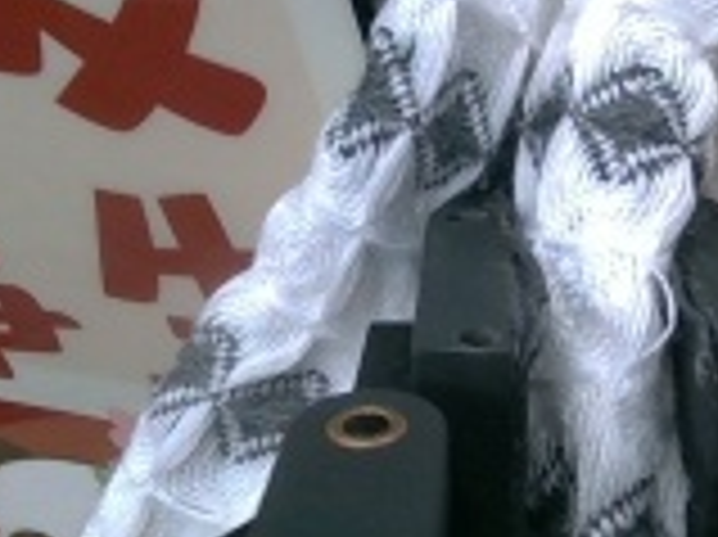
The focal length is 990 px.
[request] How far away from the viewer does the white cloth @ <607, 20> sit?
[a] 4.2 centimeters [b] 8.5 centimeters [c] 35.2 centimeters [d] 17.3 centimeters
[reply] [b] 8.5 centimeters
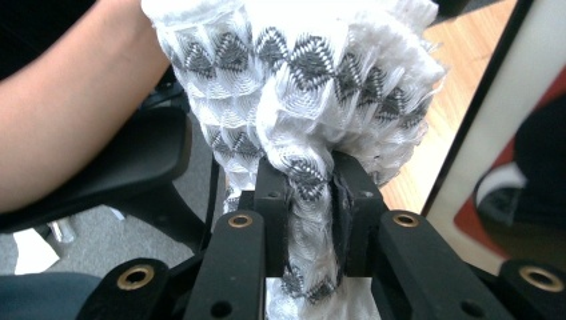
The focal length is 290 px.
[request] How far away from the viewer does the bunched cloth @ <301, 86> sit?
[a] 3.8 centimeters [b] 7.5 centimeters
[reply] [b] 7.5 centimeters
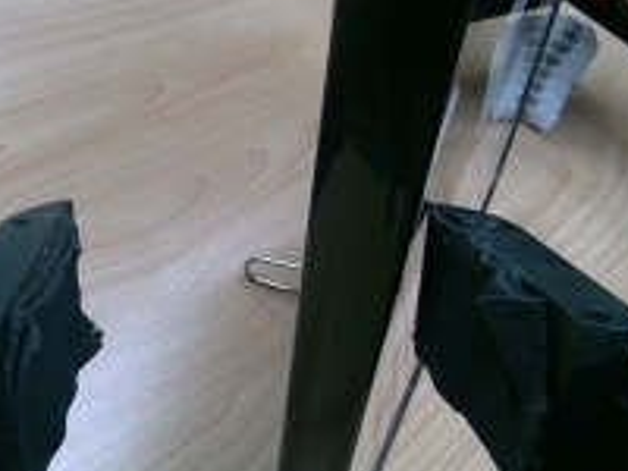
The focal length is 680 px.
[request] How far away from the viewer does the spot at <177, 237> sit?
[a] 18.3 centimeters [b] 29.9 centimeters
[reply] [b] 29.9 centimeters
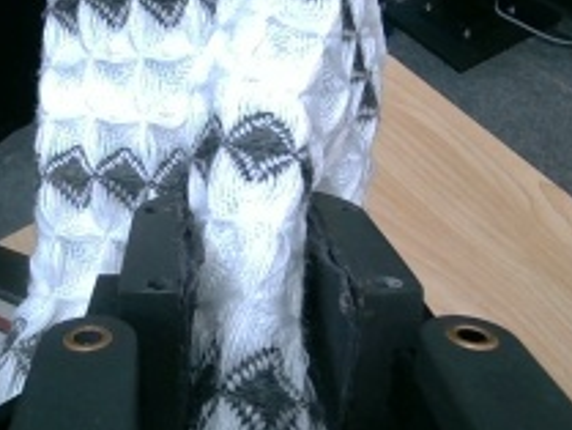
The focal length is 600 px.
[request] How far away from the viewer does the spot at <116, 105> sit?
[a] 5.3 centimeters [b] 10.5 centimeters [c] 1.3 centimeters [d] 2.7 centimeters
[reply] [b] 10.5 centimeters
